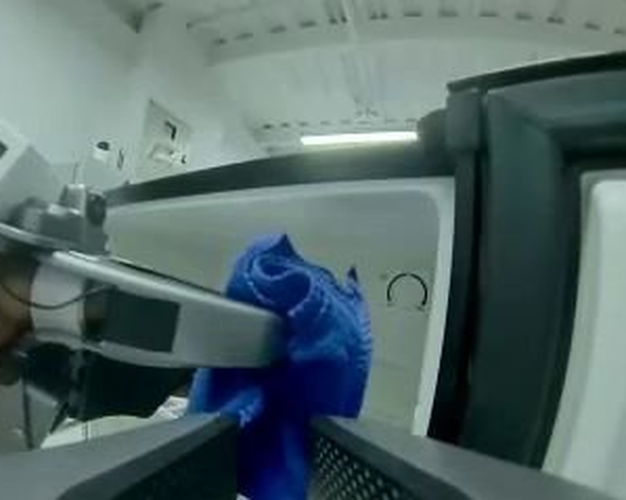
Estimate the distance between the camera and the spot at pixel x=281, y=172. No need to be exact.
Roughly 20 centimetres.
Depth comparison between the spot at pixel x=34, y=308 and the spot at pixel x=17, y=128: which is farther?
The spot at pixel x=17, y=128.
Is the spot at pixel x=319, y=34 more than 100 centimetres from where the picture was taken?
Yep.
Work out how far the spot at pixel x=13, y=350 is from the camera's viewpoint. No need to be exact.
Roughly 10 centimetres.
which of the spot at pixel x=7, y=224 and the spot at pixel x=168, y=109 does the camera see from farther away
The spot at pixel x=168, y=109.
How far would I have to move to get from the spot at pixel x=319, y=34 to the spot at pixel x=34, y=308 in a straight line? No need to be exact.
Roughly 255 centimetres.
